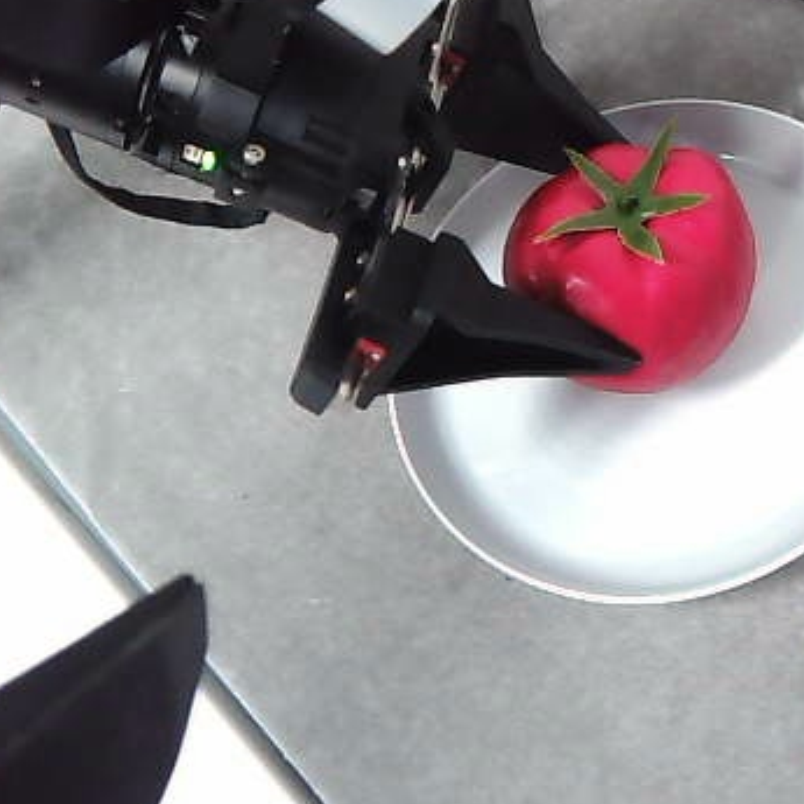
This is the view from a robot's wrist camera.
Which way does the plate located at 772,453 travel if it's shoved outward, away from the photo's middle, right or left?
right
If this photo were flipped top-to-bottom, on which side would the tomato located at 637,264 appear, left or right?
right
